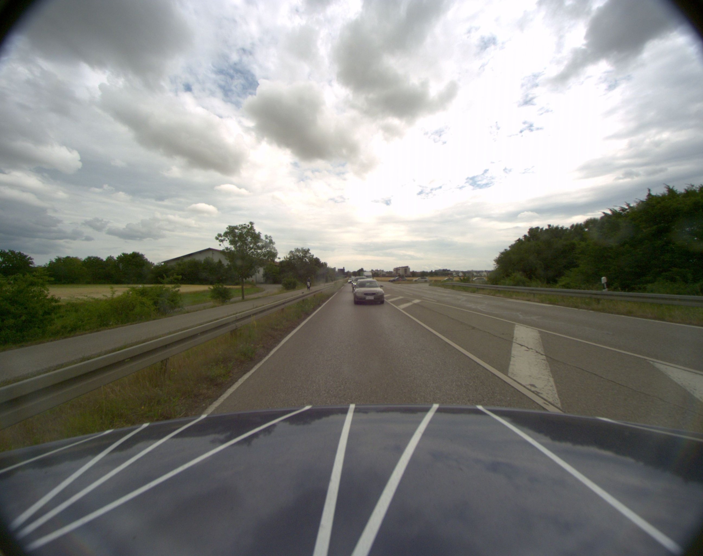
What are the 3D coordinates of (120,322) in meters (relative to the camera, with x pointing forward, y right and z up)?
(10.16, -9.58, -1.71)

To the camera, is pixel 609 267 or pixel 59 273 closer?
pixel 609 267

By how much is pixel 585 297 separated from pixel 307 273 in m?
48.2

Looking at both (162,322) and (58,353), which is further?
(162,322)

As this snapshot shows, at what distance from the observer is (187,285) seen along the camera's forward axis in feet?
162

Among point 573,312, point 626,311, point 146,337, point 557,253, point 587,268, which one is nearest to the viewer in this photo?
point 146,337

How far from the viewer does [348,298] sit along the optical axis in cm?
1984

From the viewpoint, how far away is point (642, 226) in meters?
14.8

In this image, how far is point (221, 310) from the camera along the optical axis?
14.1 metres

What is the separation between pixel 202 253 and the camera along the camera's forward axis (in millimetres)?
70000

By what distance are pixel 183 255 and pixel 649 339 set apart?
8388 centimetres

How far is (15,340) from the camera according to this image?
6.74 meters

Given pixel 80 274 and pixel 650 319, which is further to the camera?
pixel 80 274

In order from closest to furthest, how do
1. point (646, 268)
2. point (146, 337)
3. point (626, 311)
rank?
1. point (146, 337)
2. point (626, 311)
3. point (646, 268)

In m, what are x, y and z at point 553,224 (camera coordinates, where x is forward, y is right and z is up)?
(37.75, 30.74, 8.55)

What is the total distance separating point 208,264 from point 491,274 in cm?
5654

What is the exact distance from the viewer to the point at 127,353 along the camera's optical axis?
6.02 metres

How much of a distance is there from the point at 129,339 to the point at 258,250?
45.8ft

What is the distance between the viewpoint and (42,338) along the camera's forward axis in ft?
24.4

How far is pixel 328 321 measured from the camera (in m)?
9.43

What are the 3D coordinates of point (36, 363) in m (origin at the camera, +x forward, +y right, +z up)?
(5.32, -6.83, -1.79)

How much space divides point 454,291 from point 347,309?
16.5m

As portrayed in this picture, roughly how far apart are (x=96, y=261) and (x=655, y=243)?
88.1 m
